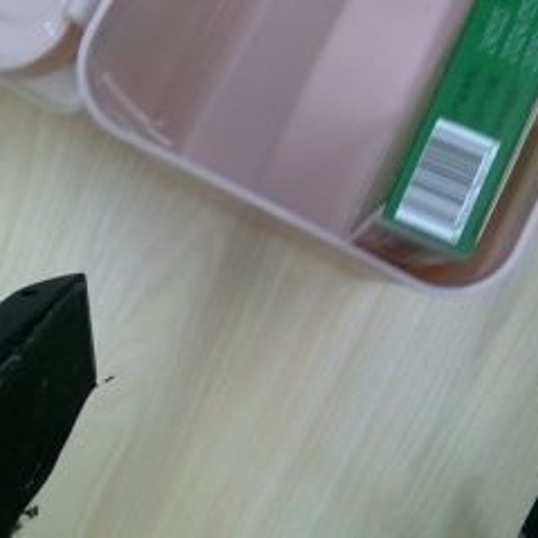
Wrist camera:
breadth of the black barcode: 19 mm
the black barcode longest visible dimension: 32 mm
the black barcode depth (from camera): 138 mm
